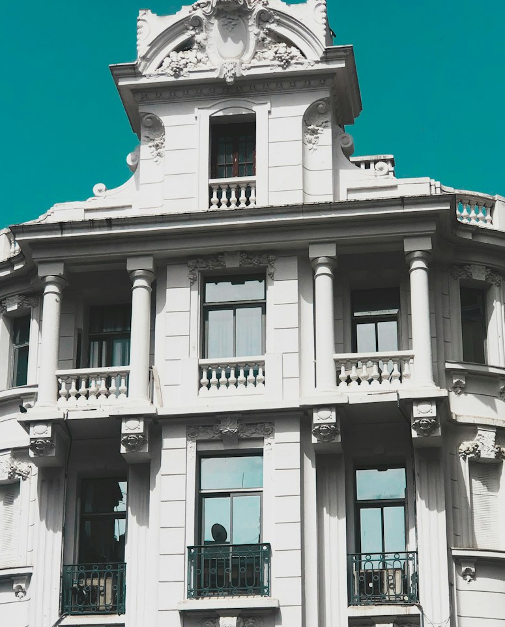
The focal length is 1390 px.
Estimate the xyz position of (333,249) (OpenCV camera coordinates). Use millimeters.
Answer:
(1919, -1512, 32808)

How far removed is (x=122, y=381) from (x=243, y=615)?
21.0 feet

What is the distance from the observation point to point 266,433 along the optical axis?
3171 cm

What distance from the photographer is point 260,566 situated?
99.7ft

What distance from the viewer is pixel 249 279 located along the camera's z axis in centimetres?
3366

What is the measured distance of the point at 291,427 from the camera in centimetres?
3160

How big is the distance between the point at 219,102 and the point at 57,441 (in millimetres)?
9529

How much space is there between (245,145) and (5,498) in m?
10.7

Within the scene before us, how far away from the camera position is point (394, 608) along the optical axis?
30065 mm

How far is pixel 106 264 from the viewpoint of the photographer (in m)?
34.0

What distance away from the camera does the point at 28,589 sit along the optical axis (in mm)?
31920

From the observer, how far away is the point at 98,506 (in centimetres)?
3303

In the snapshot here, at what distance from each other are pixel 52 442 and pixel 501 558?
1052cm

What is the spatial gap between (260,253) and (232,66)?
4.96 m

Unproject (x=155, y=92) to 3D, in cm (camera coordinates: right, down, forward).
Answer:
(-245, -557, 3527)

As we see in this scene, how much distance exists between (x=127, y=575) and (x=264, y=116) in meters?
11.8

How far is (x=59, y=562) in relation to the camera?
104 ft

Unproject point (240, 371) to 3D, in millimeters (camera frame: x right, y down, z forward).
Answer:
(-288, 1357, 32319)
